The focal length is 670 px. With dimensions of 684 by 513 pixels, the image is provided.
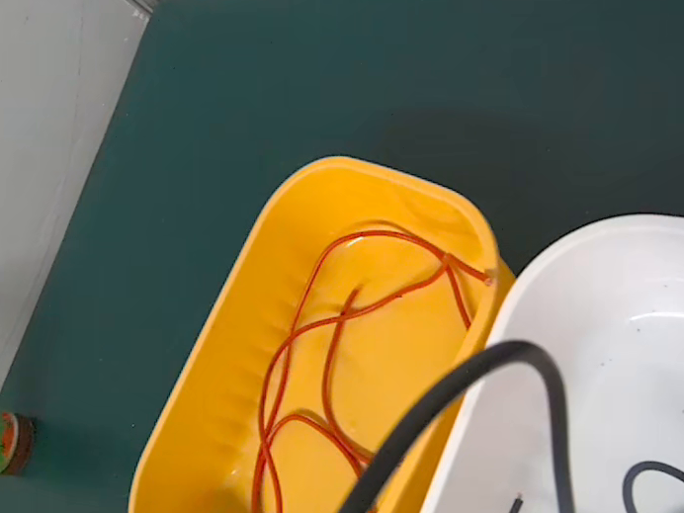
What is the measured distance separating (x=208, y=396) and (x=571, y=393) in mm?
206

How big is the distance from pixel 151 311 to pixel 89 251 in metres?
0.145

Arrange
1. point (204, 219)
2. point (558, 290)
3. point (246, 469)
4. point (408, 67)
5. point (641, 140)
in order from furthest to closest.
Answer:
point (204, 219) → point (408, 67) → point (246, 469) → point (641, 140) → point (558, 290)

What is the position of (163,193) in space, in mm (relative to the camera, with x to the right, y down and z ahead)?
(-162, -52, 595)

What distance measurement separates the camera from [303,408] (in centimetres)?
40.5

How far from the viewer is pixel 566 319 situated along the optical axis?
0.290 metres

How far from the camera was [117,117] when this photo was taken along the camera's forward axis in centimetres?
70.2

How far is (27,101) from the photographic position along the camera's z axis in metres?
0.674

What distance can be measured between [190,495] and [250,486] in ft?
0.124

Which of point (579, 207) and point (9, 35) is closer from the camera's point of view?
point (579, 207)

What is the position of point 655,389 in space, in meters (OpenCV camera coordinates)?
(0.131, 0.054, 0.290)

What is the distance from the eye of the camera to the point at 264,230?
391mm

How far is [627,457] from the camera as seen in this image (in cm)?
28.8

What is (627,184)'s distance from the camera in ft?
1.112

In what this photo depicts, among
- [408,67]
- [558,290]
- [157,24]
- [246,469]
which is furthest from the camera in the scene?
[157,24]

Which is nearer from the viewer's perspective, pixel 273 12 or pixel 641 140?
pixel 641 140

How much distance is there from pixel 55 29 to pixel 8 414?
372 millimetres

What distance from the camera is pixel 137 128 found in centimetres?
66.2

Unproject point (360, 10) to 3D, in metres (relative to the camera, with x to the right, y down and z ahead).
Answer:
(0.011, -0.171, 0.513)

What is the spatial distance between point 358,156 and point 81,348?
316 mm

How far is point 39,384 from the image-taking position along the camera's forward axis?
616 mm

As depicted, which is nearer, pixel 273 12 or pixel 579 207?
pixel 579 207

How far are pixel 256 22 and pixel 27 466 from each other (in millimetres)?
430
